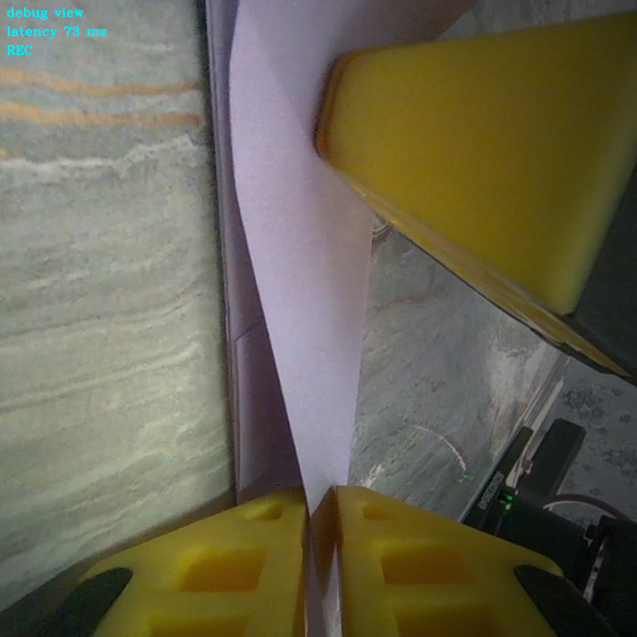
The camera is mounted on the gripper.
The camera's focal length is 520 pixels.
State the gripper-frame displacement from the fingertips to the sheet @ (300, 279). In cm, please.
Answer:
My fingers reach the sheet @ (300, 279) once I move 0 cm to the left, 4 cm up and 1 cm forward.
